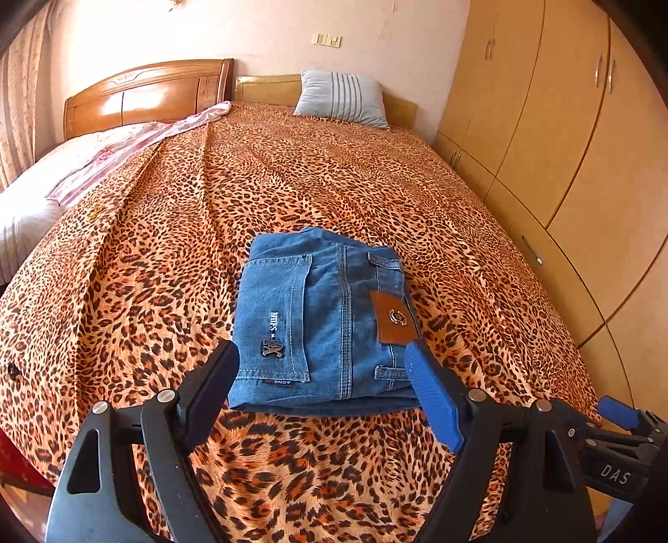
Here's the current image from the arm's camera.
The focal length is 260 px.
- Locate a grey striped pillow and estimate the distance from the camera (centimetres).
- (x=340, y=98), 113.6 cm
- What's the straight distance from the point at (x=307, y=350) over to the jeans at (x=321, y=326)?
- 2.6 cm.
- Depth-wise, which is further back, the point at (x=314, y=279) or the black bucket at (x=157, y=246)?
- I can't tell, because I don't see any black bucket.
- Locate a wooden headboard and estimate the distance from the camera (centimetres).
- (x=146, y=94), 115.8 cm
